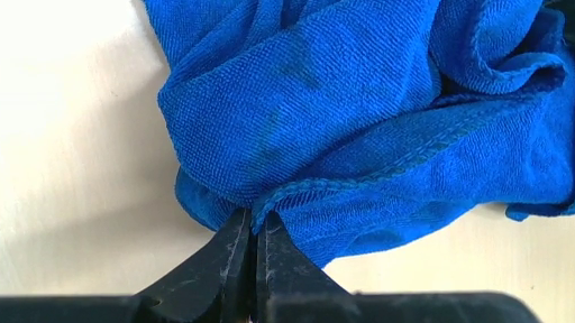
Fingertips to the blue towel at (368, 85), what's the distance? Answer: 0.057 metres.
